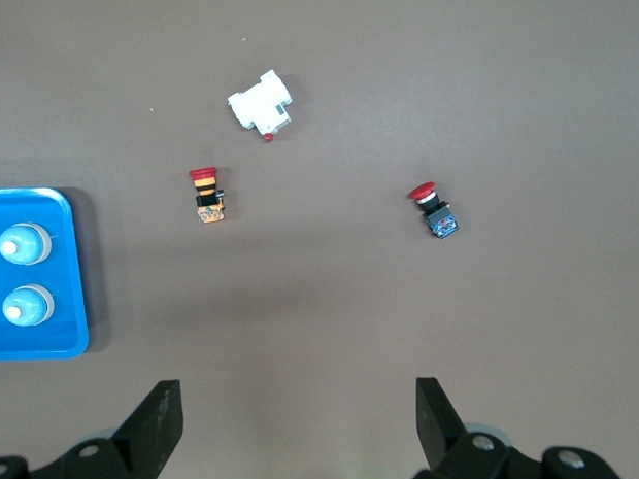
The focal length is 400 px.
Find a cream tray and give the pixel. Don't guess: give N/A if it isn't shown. N/A
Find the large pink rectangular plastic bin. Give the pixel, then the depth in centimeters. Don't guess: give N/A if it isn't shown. N/A
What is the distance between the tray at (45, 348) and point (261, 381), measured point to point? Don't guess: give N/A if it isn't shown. 34.0cm
